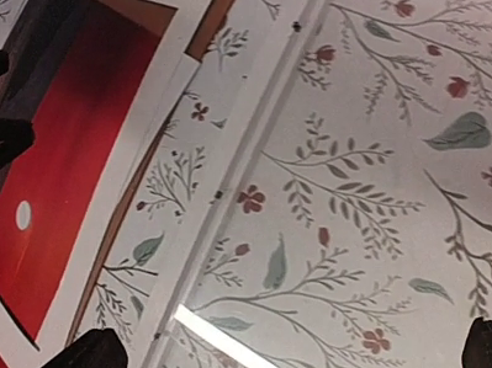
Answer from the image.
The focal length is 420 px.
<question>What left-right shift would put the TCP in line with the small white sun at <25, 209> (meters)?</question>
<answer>0.23 meters left</answer>
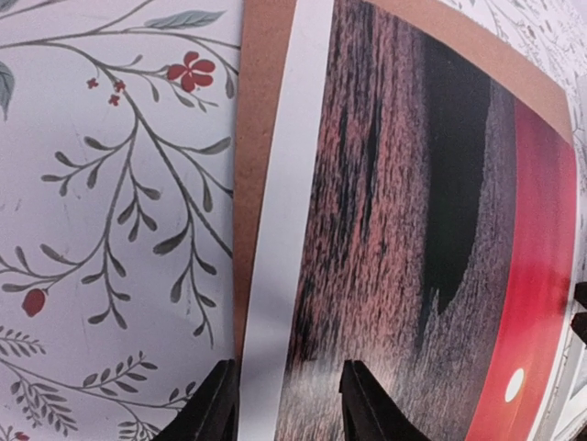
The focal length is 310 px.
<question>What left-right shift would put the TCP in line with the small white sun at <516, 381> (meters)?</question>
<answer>0.16 meters right</answer>
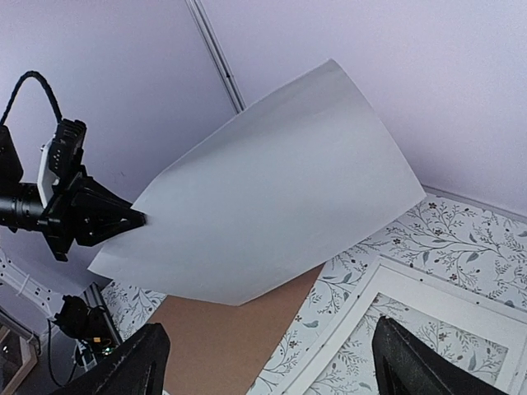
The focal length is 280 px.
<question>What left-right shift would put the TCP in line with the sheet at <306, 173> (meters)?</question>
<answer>0.04 meters right</answer>
